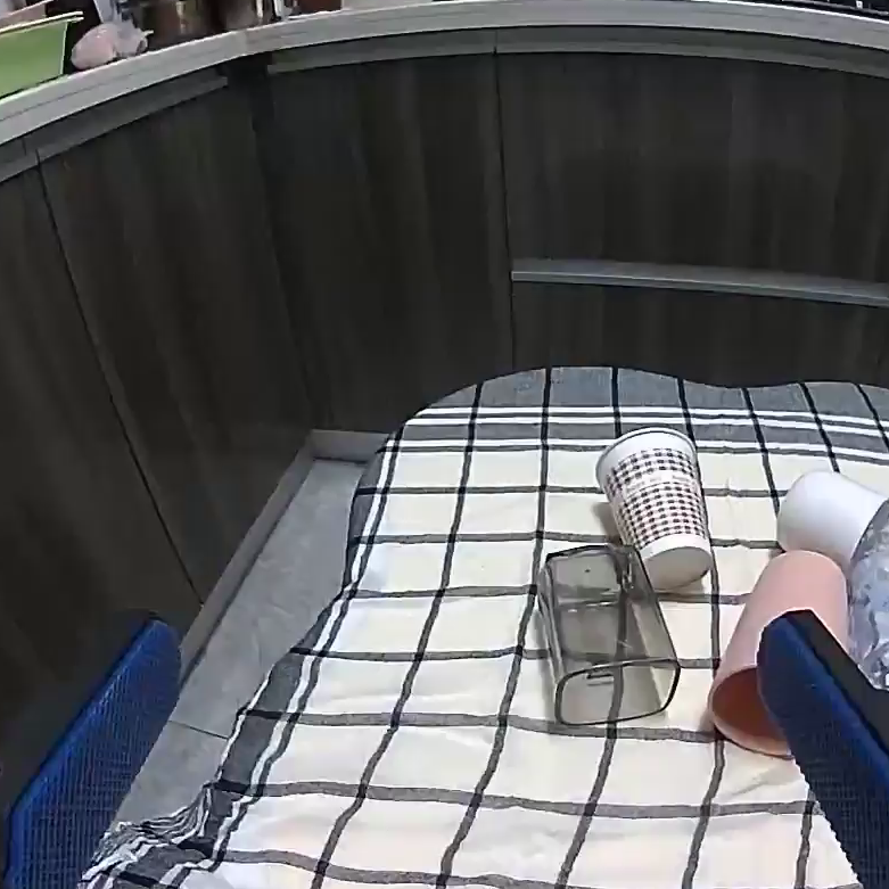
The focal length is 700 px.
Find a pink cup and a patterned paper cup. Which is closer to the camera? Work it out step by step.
Pink cup: pixel (790, 591), depth ~ 35.3 cm
Patterned paper cup: pixel (655, 507), depth ~ 43.2 cm
Depths: 35.3 < 43.2
Answer: pink cup
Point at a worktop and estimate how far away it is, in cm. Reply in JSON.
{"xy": [591, 10], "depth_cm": 77.5}
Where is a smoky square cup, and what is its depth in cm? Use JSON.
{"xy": [606, 632], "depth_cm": 41.6}
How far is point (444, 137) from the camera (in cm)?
94.4
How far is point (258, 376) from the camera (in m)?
1.09
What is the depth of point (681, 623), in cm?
41.8
